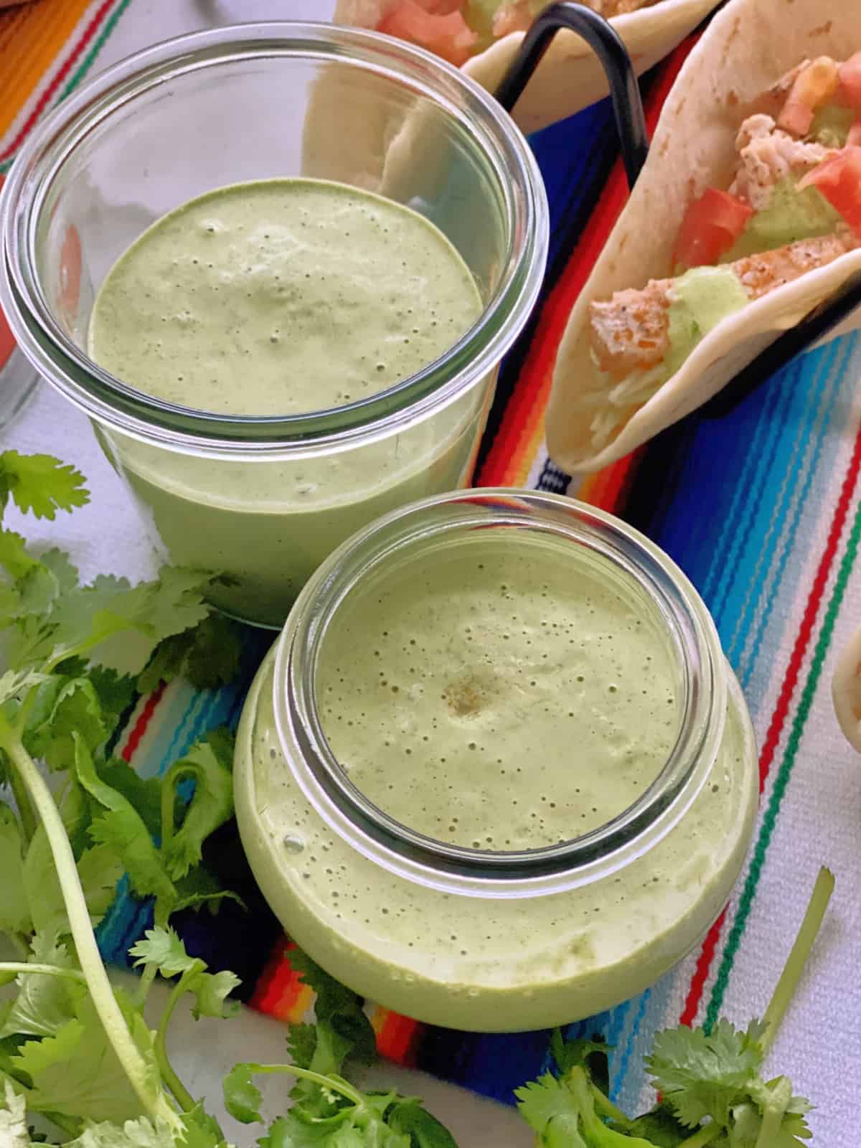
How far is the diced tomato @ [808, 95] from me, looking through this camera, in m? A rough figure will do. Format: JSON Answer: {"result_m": 0.39}
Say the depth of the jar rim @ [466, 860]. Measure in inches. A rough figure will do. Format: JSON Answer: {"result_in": 12}
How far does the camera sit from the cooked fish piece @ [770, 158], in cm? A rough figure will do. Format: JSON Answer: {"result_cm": 38}
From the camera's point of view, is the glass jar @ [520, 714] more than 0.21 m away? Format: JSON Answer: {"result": true}
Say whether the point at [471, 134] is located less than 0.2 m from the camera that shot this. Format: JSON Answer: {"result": false}
